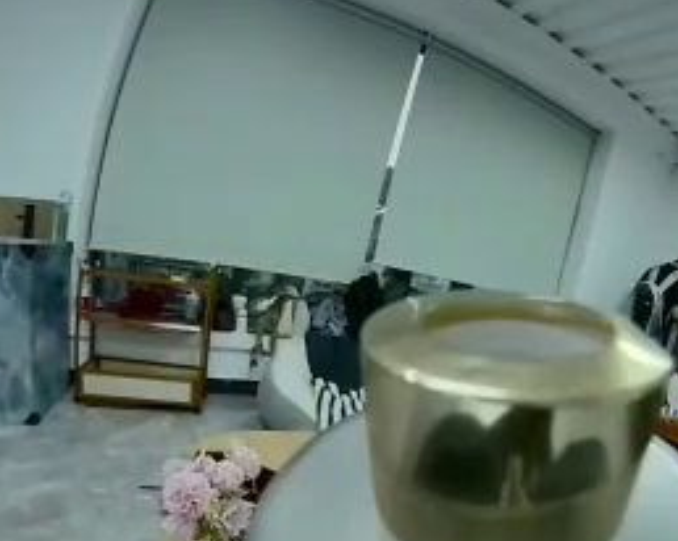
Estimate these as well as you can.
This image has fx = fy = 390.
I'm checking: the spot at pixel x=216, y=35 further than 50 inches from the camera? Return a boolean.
true
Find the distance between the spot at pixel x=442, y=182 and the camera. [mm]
2708 millimetres
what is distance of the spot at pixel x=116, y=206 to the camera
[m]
2.326 metres
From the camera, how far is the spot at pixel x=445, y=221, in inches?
108.0 inches
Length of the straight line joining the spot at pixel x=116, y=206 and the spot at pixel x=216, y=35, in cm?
109.4 centimetres
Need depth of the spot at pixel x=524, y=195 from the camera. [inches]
111.5 inches
